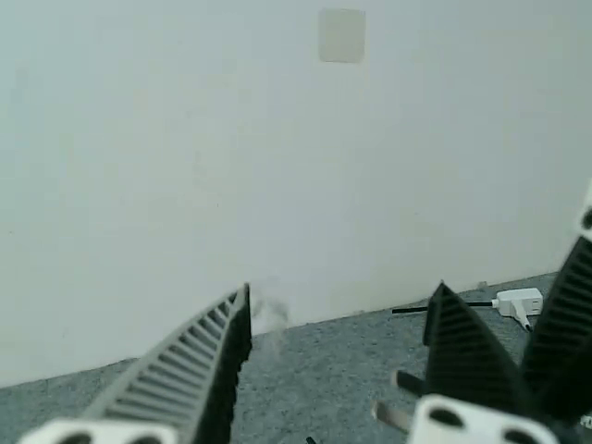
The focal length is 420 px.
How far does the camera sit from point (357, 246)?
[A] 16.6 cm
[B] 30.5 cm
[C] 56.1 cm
[C]
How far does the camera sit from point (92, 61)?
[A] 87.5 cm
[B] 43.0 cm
[B]
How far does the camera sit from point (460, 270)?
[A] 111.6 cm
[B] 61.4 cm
[B]
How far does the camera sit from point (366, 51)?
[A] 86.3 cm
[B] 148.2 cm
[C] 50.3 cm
[C]
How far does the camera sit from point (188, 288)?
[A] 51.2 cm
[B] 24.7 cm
[A]
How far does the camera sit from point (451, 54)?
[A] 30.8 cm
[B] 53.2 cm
[B]
